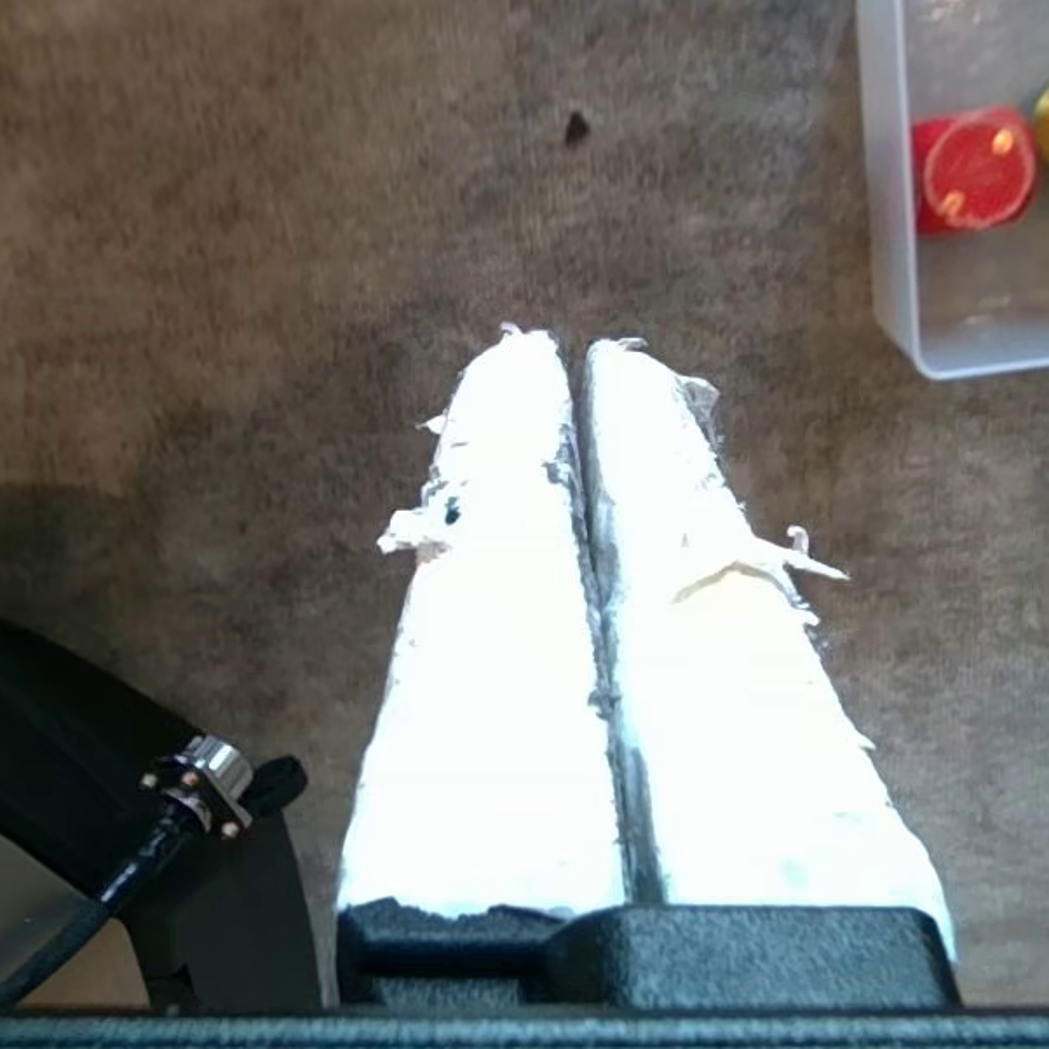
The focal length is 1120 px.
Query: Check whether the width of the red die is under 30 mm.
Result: no
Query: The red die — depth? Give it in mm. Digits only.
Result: 448
